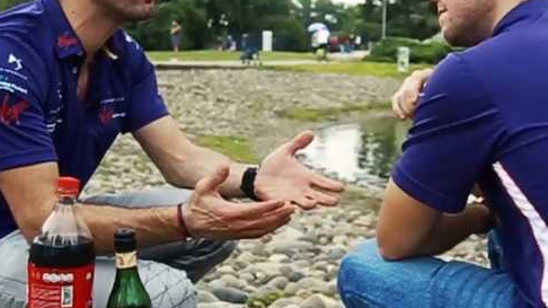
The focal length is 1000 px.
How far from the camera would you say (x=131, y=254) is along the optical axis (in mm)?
2608

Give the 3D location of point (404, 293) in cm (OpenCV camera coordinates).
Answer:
(34, 37, 262)

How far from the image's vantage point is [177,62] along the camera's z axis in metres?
30.9

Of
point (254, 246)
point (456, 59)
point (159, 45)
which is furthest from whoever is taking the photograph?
point (159, 45)

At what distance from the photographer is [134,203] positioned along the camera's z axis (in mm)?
3504

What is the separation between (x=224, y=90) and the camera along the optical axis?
23049 millimetres

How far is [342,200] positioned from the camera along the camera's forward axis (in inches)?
414

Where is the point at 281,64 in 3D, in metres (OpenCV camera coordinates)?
(0.25, -3.01, 33.69)

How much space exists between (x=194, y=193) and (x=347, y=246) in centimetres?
480

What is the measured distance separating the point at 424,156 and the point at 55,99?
1270 millimetres

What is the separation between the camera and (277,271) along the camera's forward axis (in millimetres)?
6119

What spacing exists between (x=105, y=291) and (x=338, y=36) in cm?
6582

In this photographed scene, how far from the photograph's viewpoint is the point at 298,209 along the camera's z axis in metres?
3.21

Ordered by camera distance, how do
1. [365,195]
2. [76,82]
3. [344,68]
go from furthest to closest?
1. [344,68]
2. [365,195]
3. [76,82]

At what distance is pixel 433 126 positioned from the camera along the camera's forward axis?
7.59 ft

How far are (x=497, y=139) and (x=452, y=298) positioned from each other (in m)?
0.49

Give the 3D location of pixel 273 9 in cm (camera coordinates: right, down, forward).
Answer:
(-4, -1017, 7025)

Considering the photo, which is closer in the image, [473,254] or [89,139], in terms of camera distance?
[89,139]

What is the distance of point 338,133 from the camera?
61.3ft

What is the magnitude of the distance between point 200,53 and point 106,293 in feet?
134

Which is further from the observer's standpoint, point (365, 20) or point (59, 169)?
point (365, 20)

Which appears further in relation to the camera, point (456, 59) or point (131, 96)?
point (131, 96)

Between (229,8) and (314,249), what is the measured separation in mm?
58199
